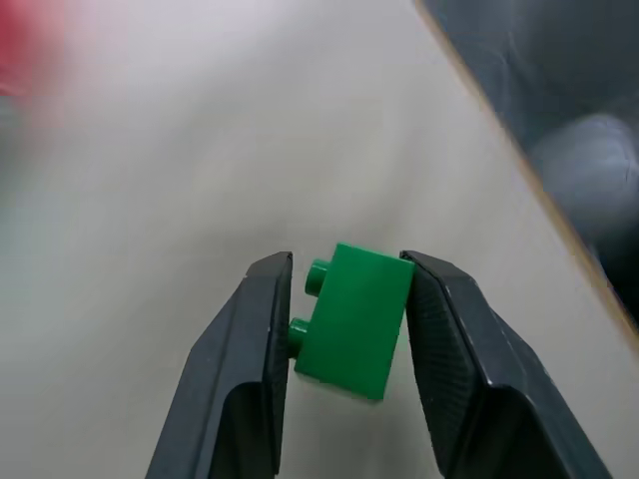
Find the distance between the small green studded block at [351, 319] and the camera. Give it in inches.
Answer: 3.3 inches
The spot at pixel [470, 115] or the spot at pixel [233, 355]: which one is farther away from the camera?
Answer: The spot at pixel [470, 115]
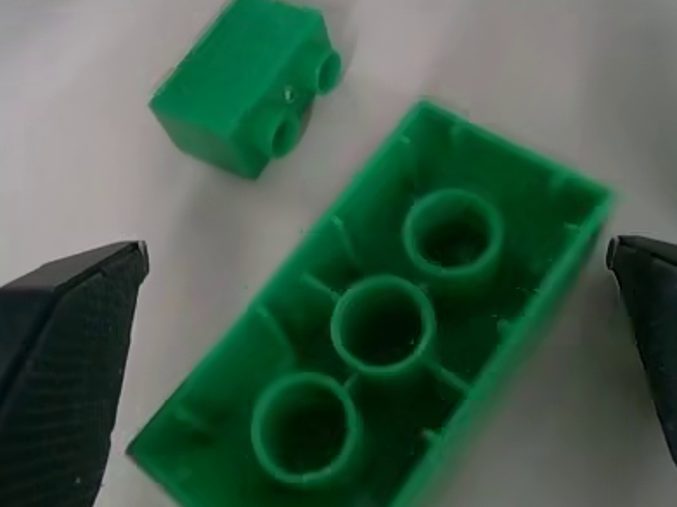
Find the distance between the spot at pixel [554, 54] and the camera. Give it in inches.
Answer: 5.0 inches
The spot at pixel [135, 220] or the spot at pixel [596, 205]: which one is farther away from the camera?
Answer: The spot at pixel [135, 220]
